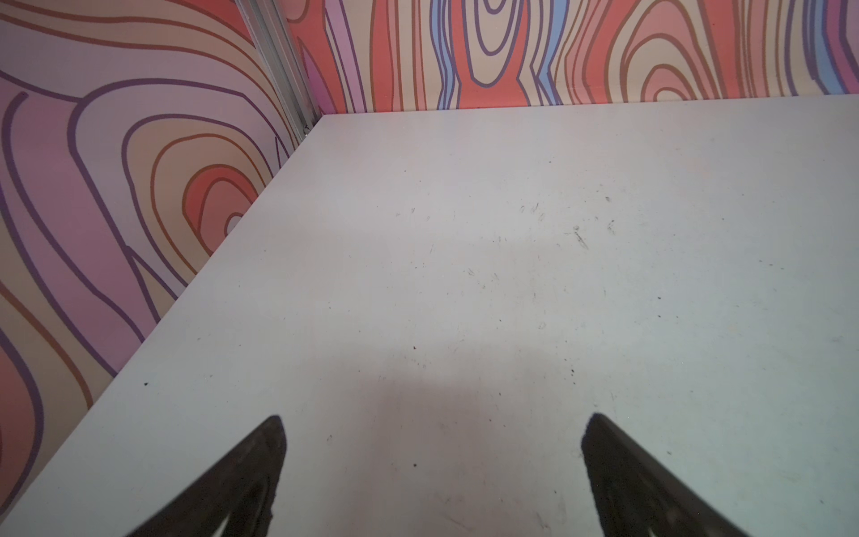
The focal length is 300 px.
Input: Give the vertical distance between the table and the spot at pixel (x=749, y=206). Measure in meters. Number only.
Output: 0.000
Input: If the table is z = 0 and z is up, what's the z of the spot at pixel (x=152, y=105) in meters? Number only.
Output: 0.092
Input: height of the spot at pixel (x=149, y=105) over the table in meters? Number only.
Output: 0.093
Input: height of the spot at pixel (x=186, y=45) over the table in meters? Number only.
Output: 0.119
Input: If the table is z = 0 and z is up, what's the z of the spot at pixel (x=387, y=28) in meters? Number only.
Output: 0.087
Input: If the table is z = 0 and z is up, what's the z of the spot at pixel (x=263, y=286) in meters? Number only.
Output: 0.000
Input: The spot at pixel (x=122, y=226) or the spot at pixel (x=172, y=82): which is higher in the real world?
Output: spot at pixel (x=172, y=82)
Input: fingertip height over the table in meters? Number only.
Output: 0.070
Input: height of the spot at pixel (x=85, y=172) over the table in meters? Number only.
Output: 0.078
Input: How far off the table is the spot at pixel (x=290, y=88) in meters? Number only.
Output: 0.036
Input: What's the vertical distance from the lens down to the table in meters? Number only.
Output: 0.173
